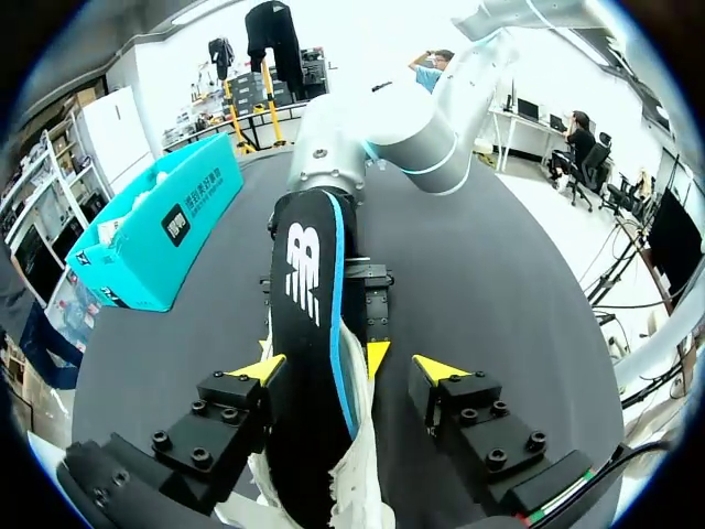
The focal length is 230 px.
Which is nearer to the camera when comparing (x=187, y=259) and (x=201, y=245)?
(x=187, y=259)

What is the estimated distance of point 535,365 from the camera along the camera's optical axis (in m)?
0.192

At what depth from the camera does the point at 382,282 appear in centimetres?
21.1

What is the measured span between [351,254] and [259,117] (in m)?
3.171

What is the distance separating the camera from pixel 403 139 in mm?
227

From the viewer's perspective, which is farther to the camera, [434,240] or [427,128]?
[434,240]

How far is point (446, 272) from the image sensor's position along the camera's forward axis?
0.976 feet

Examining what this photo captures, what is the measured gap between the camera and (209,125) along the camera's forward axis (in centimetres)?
201.3

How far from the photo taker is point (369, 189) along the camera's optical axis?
17.96 inches

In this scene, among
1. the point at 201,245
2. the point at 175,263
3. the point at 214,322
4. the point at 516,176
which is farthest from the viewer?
the point at 516,176

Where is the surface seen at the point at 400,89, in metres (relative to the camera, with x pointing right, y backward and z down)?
(0.059, -0.213, -0.216)

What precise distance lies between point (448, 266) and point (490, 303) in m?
0.080

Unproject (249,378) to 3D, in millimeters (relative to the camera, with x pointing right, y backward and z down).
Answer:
(-38, -75, 41)

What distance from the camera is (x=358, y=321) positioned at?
0.197m

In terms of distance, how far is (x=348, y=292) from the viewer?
0.205m

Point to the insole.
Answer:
(303, 276)

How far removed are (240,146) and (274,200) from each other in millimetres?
2291

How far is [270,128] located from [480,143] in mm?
2534
